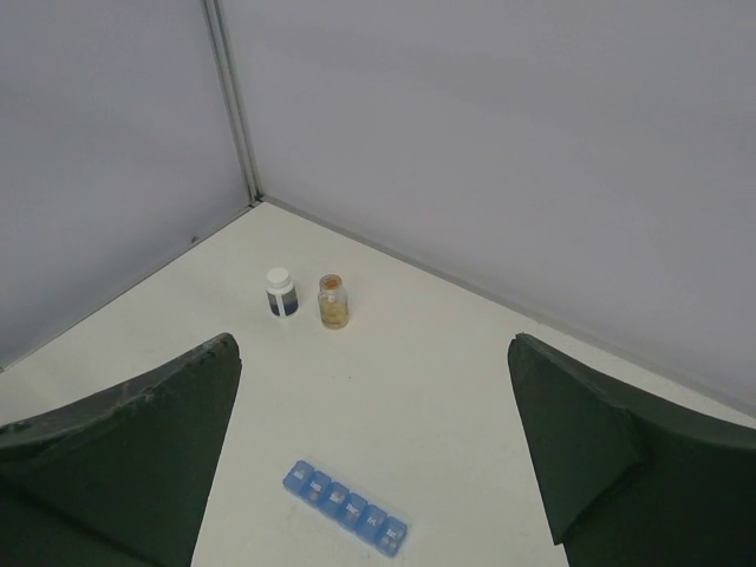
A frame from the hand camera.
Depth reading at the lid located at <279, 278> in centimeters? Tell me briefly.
The depth of the lid located at <279, 278> is 78.9 centimeters.

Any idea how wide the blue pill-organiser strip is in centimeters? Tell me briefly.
In reality, the blue pill-organiser strip is 4.0 centimeters wide.

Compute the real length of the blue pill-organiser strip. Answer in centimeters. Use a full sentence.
Based on the photo, the length of the blue pill-organiser strip is estimated at 17.1 centimeters.

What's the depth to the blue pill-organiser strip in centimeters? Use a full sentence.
The camera sees the blue pill-organiser strip at a depth of 58.5 centimeters.

